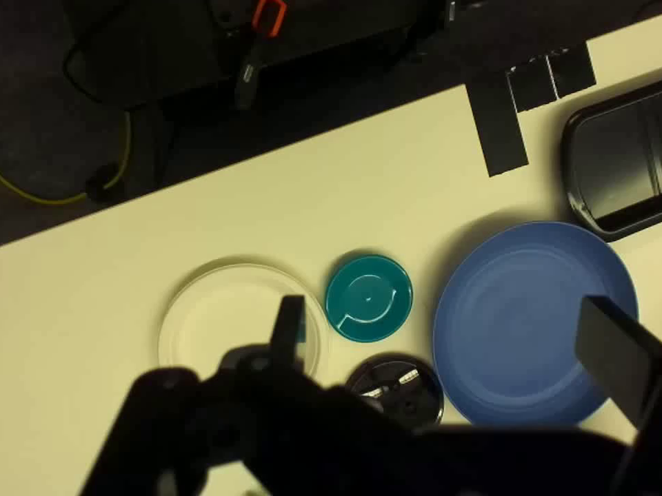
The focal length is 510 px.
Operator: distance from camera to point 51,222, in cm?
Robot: 125.3 centimetres
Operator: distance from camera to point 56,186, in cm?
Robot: 124.3 centimetres
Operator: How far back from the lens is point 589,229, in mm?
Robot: 570 millimetres
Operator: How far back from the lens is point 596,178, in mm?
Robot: 582 millimetres
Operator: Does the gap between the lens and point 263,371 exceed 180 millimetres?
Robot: No
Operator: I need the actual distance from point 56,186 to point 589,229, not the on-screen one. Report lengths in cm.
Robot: 117.8 centimetres
